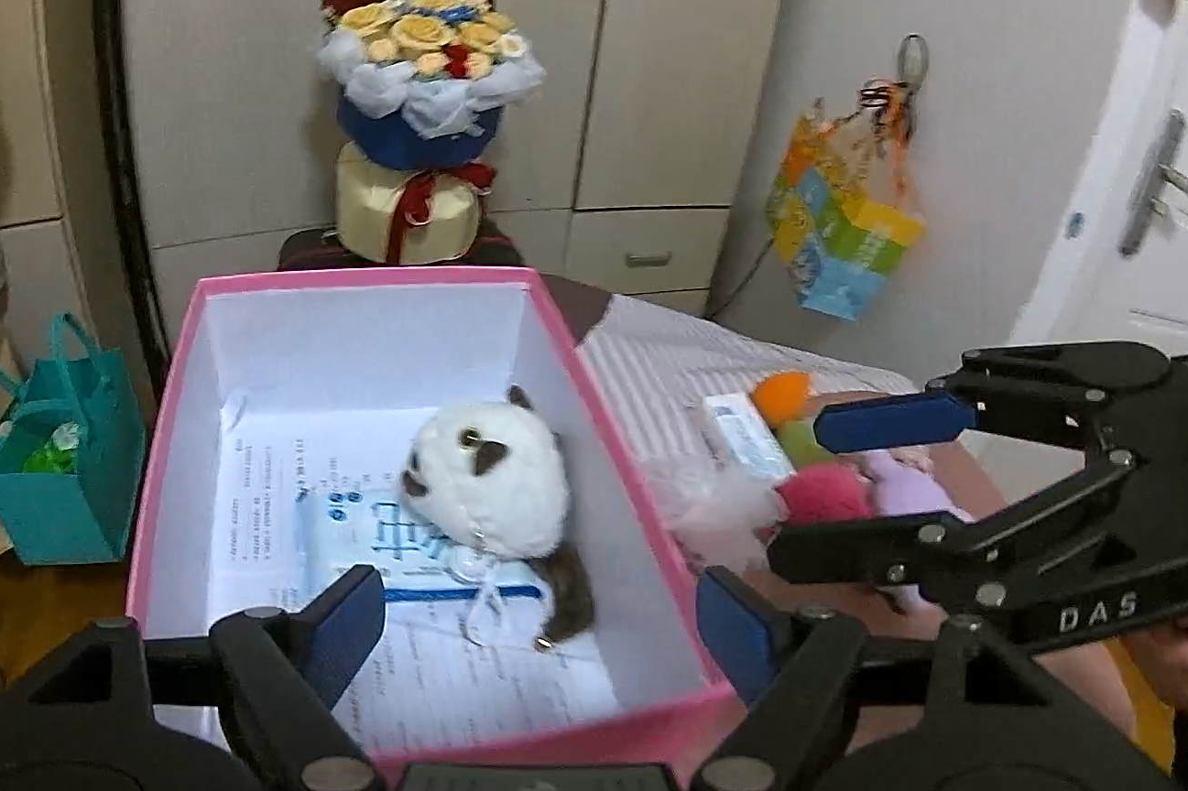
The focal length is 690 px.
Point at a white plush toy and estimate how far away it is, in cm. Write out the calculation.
Location: (487, 471)
Edge pixels: (438, 411), (593, 617)
Size in pixels = √((593 − 438)² + (617 − 411)²) = 258 px
Real size ≈ 13.0 cm
Depth = focal length × real size / size in pixels = 690 × 13.0 / 258 = 34.8 cm
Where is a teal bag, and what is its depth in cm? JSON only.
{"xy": [75, 516], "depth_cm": 76.8}
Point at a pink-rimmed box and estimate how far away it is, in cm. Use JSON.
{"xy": [304, 380], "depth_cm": 42.2}
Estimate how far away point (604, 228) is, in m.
1.192
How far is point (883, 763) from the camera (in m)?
0.058
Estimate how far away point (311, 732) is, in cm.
6.8
